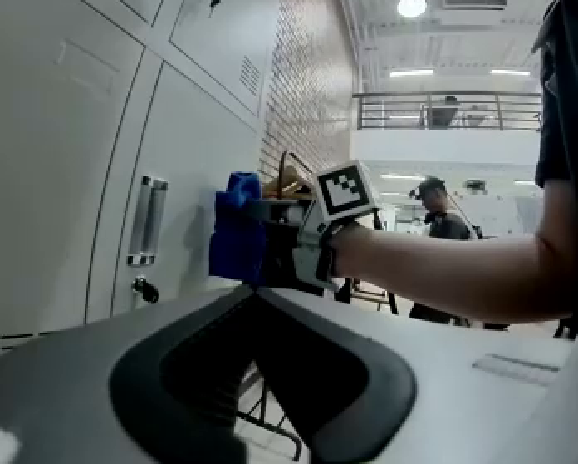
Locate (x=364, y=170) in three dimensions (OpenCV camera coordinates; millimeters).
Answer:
(98, -75, 311)

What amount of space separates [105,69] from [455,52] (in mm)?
6462

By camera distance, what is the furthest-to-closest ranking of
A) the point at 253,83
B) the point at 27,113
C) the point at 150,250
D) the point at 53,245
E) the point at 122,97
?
the point at 253,83
the point at 150,250
the point at 122,97
the point at 53,245
the point at 27,113

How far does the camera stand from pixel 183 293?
35.6cm

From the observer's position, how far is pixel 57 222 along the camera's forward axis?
170 mm

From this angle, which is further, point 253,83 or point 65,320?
point 253,83

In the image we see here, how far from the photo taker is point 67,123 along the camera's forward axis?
0.155m

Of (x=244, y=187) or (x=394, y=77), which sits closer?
(x=244, y=187)

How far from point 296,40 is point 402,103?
4.037 metres

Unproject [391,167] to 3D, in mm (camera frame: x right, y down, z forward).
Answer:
(2084, -1228, 4837)

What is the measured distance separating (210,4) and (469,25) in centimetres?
609.1

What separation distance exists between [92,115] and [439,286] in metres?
0.433

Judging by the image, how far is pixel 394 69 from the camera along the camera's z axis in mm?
4770

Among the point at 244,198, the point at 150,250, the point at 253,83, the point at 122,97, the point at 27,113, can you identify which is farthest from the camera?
the point at 253,83

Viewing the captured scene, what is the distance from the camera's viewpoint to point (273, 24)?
19.03 inches

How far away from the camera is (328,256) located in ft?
1.104

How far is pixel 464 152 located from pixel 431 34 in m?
2.455

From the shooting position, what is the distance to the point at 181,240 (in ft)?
1.100

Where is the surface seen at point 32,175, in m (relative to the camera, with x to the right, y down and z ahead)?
(-0.208, -0.033, 0.140)

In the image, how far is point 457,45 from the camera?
3.888 m

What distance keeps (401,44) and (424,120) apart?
170.2 centimetres

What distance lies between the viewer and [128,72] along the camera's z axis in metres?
0.196

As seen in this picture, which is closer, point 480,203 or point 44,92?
point 44,92
